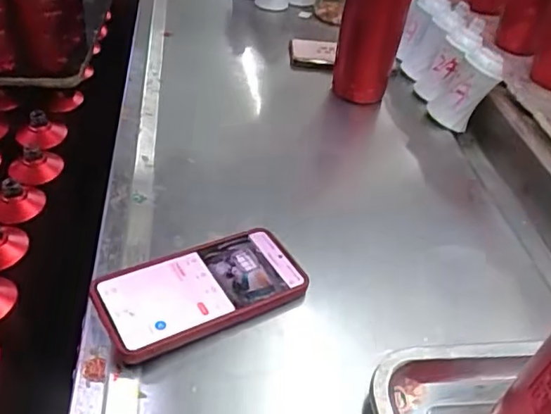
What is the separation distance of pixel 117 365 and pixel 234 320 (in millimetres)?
94

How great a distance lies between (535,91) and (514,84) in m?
0.031

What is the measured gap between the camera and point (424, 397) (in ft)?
1.357

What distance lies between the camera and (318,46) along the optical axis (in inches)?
34.83

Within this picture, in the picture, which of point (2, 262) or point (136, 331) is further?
point (2, 262)

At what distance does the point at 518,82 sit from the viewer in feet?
2.756

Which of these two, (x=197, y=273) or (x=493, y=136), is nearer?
(x=197, y=273)

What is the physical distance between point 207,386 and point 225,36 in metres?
0.843

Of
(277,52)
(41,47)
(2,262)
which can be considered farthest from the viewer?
(277,52)

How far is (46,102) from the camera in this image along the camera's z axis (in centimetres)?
102.7

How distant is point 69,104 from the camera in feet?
3.388

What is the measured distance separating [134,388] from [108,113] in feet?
2.430

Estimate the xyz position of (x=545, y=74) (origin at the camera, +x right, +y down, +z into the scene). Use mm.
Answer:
(408, -199, 846)

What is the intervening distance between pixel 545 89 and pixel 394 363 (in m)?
0.622

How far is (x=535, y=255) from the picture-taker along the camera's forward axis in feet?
2.178

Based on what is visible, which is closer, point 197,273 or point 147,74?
point 197,273

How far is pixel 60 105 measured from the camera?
102.9cm

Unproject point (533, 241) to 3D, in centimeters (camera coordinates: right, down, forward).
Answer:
(30.2, 4.0, 65.5)

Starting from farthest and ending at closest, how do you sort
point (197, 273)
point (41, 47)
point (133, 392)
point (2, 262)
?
point (41, 47) → point (2, 262) → point (197, 273) → point (133, 392)

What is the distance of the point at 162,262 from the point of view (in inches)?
18.48

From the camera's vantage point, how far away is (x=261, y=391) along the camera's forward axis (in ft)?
1.312

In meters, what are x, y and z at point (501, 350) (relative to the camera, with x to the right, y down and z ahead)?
(0.171, 0.109, 0.424)

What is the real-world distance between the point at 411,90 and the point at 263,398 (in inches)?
23.31
